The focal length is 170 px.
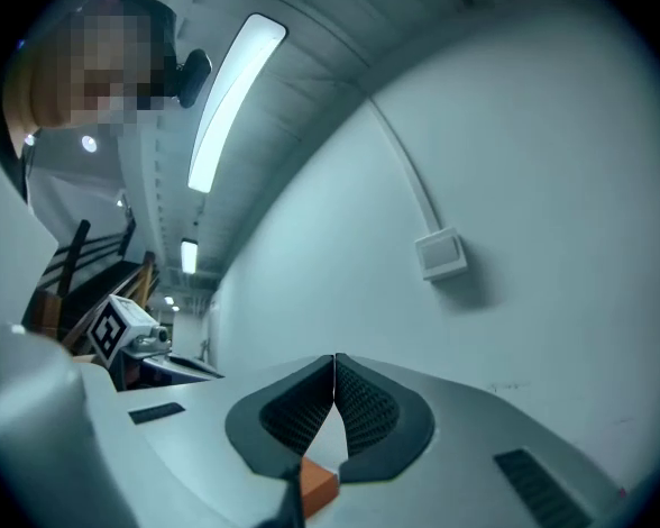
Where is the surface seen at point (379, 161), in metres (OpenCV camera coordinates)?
(0.166, -0.349, 0.517)

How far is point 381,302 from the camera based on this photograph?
1.358ft

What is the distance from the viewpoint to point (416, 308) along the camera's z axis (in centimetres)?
34.2

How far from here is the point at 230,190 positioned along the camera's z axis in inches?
62.28

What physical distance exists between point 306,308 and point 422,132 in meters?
0.726

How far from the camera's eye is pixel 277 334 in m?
0.796

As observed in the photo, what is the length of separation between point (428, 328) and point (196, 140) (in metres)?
1.413

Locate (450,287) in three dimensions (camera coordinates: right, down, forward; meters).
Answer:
(0.245, 0.044, 0.299)

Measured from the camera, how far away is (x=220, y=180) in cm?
144.1

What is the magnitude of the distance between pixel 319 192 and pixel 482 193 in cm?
64.6

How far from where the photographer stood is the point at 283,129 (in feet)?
3.637

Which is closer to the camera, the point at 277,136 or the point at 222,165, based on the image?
the point at 277,136

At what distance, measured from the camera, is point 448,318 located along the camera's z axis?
287 millimetres

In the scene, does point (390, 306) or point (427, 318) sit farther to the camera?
point (390, 306)

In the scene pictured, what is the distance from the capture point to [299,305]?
69.8 cm

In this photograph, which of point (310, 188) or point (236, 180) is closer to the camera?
point (310, 188)

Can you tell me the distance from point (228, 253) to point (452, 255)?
3.164 m
